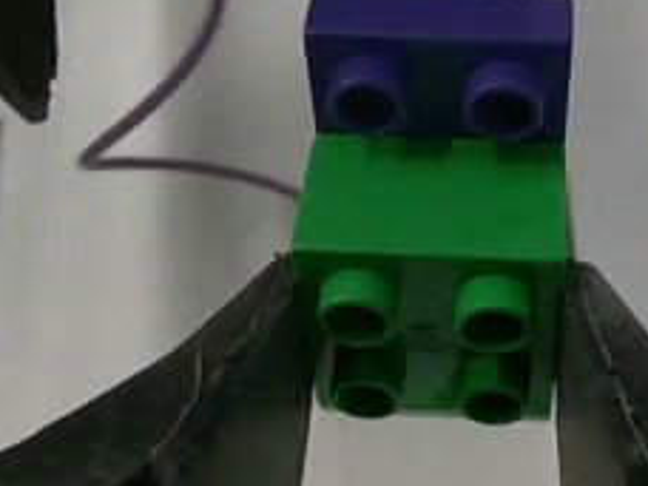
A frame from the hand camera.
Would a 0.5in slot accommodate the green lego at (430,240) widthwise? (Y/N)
N
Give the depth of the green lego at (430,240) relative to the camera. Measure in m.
0.125m
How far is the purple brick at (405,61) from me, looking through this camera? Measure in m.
0.129m
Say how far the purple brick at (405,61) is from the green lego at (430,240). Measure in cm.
2.1cm
